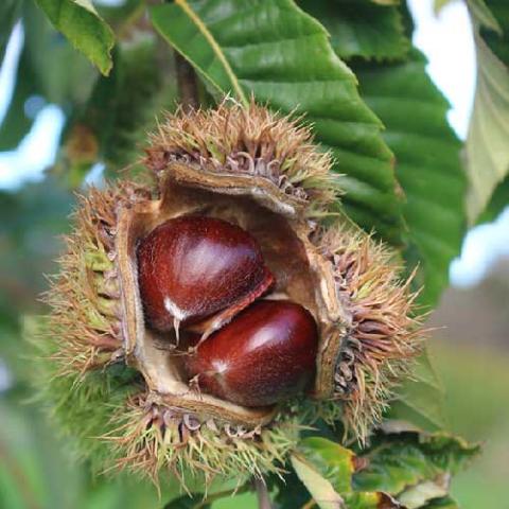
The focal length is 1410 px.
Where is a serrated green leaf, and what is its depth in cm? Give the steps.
Position in the image: (421, 164)
Edge pixels: (400, 65), (436, 300)
Apparent size = √((436 - 400)² + (300 - 65)²) = 238 px
Actual size ≈ 6.2 cm
Distance from the camera = focal length · actual size / apparent size = 1410 · 6.2 / 238 = 36.7 cm
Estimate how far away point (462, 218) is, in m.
0.37
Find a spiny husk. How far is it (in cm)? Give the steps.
Position in the image: (304, 264)
Edge pixels: (82, 445), (336, 178)
Apparent size = √((336 - 82)² + (445 - 178)²) = 369 px
Actual size ≈ 8.1 cm
Distance from the camera = focal length · actual size / apparent size = 1410 · 8.1 / 369 = 31.0 cm
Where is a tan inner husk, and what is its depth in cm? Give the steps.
Position in the image: (277, 252)
Edge pixels: (220, 418), (234, 176)
Apparent size = √((234 - 220)² + (418 - 176)²) = 242 px
Actual size ≈ 5.4 cm
Distance from the camera = focal length · actual size / apparent size = 1410 · 5.4 / 242 = 31.5 cm
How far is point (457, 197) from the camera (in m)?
0.37
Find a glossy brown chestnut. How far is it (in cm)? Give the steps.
Position in the image: (198, 271)
Edge pixels: (139, 282), (262, 260)
Apparent size = √((262 - 139)² + (282 - 260)²) = 125 px
Actual size ≈ 2.8 cm
Distance from the camera = focal length · actual size / apparent size = 1410 · 2.8 / 125 = 31.6 cm
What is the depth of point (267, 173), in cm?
30.9
